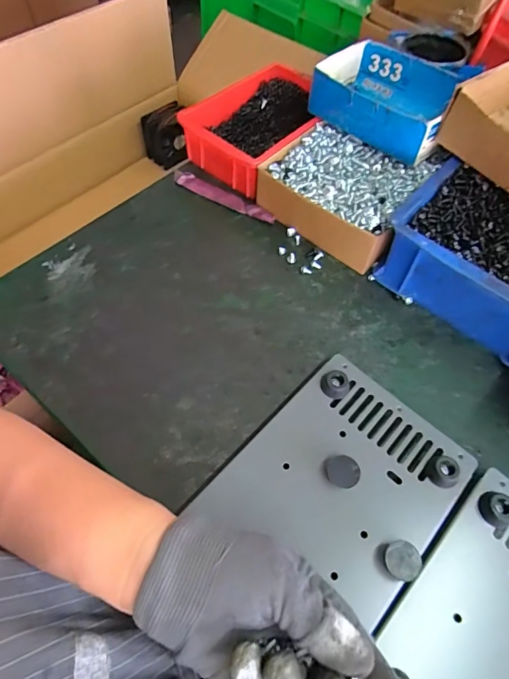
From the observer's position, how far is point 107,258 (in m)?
0.467

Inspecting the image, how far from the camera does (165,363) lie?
402 mm

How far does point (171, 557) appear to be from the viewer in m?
0.224

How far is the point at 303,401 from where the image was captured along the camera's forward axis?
373 mm

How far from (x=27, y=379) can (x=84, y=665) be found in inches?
9.11

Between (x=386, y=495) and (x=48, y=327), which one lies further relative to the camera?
(x=48, y=327)

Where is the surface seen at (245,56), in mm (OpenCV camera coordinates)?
(-18, -573, 862)

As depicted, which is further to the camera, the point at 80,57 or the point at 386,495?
the point at 80,57

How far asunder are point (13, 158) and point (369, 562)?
77.8 cm

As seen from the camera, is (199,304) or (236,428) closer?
(236,428)

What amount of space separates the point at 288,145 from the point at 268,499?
1.266 feet

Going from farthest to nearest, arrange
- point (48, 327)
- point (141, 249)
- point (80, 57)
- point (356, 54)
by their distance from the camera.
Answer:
point (80, 57) > point (356, 54) > point (141, 249) > point (48, 327)

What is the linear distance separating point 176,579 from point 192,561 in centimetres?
1.1

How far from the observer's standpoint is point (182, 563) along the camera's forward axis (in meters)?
0.221

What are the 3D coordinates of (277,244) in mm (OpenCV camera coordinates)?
(27, -109, 490)

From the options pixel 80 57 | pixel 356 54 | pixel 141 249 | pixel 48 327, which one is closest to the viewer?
pixel 48 327

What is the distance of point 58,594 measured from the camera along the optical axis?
0.286 meters

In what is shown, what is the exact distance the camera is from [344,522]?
0.323m

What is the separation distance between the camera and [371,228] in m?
0.432

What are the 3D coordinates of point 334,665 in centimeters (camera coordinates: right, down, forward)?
(3.9, 15.7, 20.5)

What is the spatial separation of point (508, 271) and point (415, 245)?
0.097m

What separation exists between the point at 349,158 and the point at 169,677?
540mm

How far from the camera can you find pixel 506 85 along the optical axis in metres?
0.456
